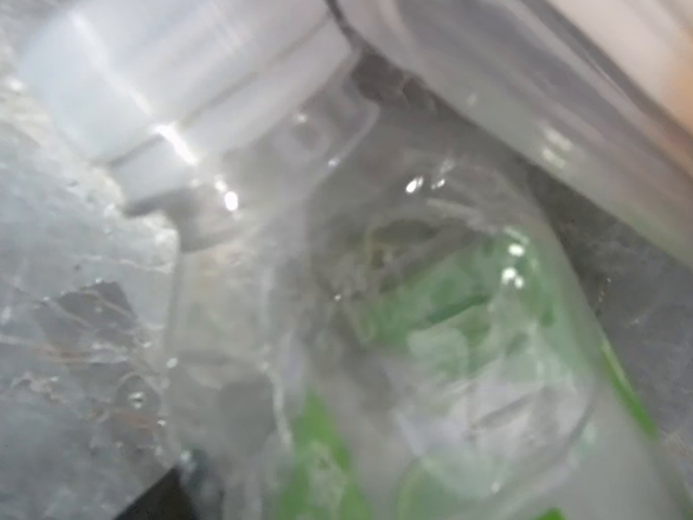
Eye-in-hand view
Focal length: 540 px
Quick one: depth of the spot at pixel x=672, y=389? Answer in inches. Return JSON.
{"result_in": 4.9}

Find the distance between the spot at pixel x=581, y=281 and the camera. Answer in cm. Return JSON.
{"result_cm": 11.2}

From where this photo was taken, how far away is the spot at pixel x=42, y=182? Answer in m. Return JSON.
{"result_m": 0.111}

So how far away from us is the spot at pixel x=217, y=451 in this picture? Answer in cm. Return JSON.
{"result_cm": 7.2}

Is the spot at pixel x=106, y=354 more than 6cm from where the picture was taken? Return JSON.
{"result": true}

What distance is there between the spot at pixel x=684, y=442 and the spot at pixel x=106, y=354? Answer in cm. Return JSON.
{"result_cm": 13.8}

